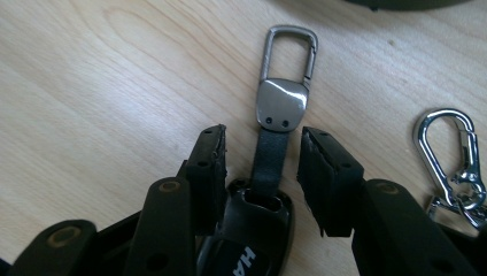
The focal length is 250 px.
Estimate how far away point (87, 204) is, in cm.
12.2
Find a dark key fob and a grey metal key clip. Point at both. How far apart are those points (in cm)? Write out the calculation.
Dark key fob: at (246, 250), depth ≈ 8.7 cm
Grey metal key clip: at (283, 94), depth ≈ 8.5 cm
Gap across the image ≈ 5.5 cm
Depth gap = 8.7 - 8.5 = 0.2 cm
Distance = √(gap across the image² + depth gap²) = √(5.5² + 0.2²) = 5.5 cm
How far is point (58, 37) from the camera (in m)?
0.111
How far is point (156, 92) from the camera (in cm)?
11.2
